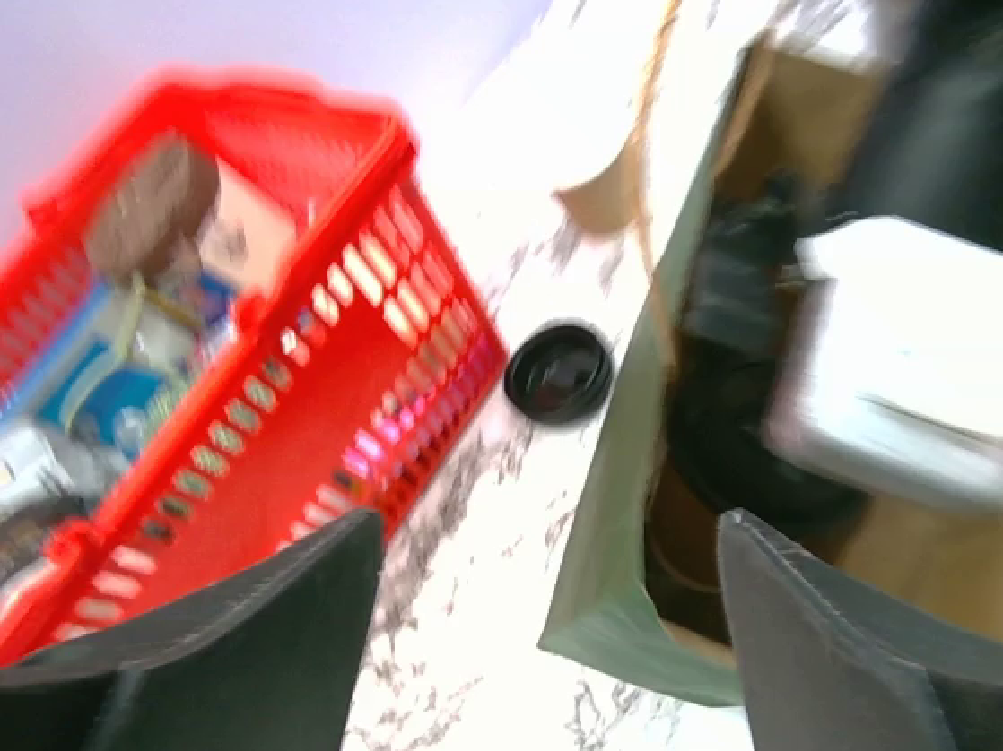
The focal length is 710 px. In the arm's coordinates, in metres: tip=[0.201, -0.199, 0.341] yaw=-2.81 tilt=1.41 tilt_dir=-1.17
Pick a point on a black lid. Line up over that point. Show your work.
Black lid: at (557, 380)
Where the gripper would land: (766, 723)
Error right in the picture ~ -0.129 m
Error up in the picture ~ 0.261 m
Picture right, in the arm's axes = (cos(yaw), sin(yaw)) = (cos(-2.81), sin(-2.81)) = (-0.946, -0.326)
Picture up, in the arm's axes = (-sin(yaw), cos(yaw)) = (0.326, -0.946)
Move = error right * picture right + error up * picture up = -0.129 * (-0.946, -0.326) + 0.261 * (0.326, -0.946) = (0.207, -0.205) m
Goal = tip + move = (0.201, -0.199) + (0.207, -0.205) = (0.408, -0.404) m
Distance to move = sqrt(0.207**2 + (-0.205)**2) = 0.291 m
Lined up to begin with (within 0.02 m)? 0.291 >= 0.02, so no
